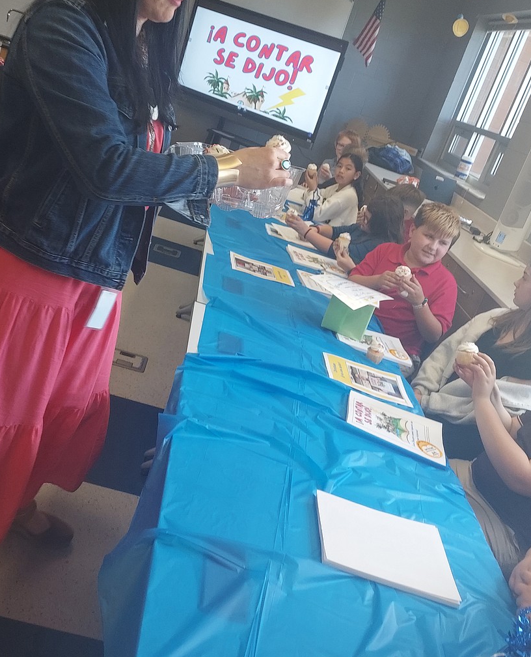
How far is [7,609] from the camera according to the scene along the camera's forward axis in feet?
4.72

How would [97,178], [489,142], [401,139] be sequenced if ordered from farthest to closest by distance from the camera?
[401,139], [489,142], [97,178]

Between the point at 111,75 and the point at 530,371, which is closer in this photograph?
the point at 111,75

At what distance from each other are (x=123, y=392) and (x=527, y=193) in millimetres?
2649

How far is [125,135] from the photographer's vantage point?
1.03 meters

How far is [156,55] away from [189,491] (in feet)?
2.77

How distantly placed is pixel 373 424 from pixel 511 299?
1382 mm

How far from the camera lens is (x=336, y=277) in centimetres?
243

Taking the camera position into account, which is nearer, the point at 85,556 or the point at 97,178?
the point at 97,178

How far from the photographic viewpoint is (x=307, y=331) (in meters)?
1.96

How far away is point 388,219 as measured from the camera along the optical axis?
3.14 meters

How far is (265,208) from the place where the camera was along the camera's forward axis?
6.00 feet

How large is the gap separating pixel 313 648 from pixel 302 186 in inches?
152

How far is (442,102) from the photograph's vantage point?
5837mm

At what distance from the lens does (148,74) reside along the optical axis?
110cm

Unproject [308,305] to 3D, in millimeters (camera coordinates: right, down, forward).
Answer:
(157, -84, 2174)

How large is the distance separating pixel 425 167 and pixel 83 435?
5.13 metres

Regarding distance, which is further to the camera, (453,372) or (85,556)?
(453,372)

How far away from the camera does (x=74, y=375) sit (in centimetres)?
125

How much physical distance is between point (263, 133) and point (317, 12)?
1292 millimetres

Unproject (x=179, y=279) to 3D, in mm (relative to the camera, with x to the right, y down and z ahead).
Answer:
(-556, -318, 3831)

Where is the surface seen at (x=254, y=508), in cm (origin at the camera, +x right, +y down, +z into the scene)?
(-2, 33, 110)

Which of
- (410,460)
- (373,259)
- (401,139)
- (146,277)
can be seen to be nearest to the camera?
(410,460)
